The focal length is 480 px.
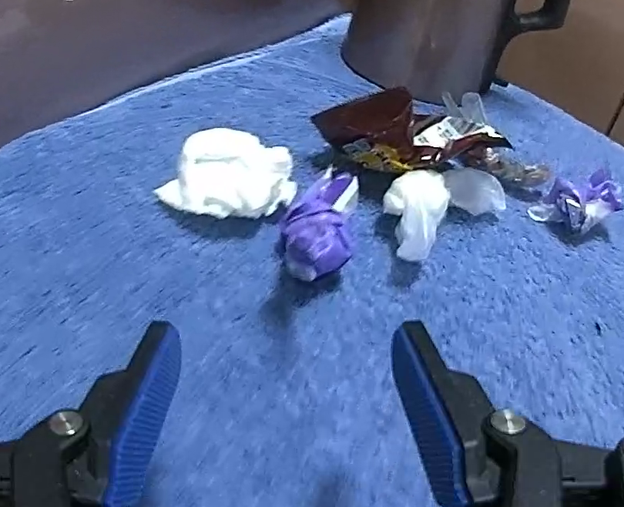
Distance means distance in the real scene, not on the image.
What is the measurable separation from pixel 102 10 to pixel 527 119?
15.60 inches

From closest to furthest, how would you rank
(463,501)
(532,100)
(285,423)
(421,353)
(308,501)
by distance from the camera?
1. (463,501)
2. (421,353)
3. (308,501)
4. (285,423)
5. (532,100)

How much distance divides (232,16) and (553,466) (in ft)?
1.35

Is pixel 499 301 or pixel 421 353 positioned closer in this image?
pixel 421 353

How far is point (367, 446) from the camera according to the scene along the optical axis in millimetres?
175

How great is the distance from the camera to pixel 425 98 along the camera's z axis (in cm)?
40.7

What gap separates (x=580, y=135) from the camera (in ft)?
1.43

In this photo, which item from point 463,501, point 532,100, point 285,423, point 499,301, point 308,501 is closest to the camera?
point 463,501

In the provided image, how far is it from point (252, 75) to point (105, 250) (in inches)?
8.91

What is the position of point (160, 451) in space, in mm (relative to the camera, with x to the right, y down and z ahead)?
(-54, 74, 156)

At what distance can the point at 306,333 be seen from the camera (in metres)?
0.21

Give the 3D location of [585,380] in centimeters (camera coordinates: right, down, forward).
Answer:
(14.3, 7.0, 21.3)

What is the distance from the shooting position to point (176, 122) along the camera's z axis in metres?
0.30

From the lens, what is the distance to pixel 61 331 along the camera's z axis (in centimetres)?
17.8

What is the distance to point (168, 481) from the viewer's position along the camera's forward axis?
0.15m

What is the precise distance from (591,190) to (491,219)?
0.284 ft

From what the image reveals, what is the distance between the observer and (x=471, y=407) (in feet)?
0.29

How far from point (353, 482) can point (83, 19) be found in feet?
1.00

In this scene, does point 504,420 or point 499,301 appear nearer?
point 504,420

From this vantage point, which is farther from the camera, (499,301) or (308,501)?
(499,301)

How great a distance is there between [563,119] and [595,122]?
0.68 metres

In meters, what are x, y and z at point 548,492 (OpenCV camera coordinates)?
(0.038, 0.039, 0.063)

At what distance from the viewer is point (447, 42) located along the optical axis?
37.2 cm
